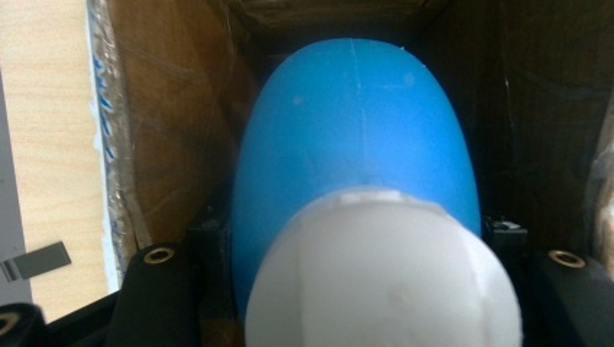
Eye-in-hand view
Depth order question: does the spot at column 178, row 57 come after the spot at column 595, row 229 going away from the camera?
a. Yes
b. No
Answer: a. Yes
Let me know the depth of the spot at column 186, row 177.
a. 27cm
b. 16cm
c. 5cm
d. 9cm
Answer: d. 9cm
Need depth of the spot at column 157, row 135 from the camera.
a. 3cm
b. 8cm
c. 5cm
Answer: b. 8cm
